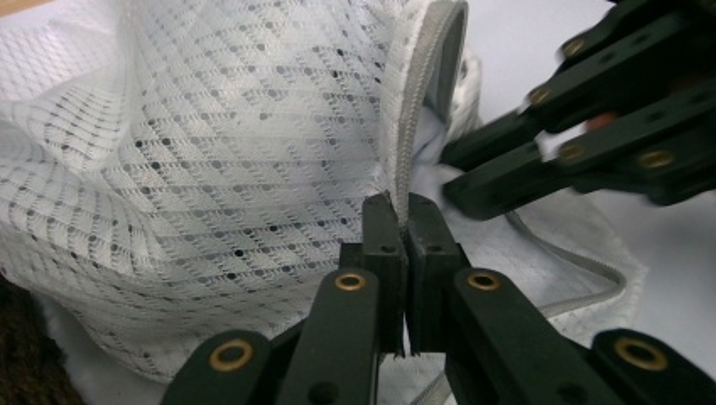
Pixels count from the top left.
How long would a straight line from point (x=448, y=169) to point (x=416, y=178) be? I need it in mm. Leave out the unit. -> 13
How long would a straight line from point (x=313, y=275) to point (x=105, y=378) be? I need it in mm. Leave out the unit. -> 91
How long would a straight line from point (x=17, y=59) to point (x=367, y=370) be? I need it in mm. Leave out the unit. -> 316
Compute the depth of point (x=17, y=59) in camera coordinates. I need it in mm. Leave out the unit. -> 239
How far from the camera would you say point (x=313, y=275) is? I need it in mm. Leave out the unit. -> 125
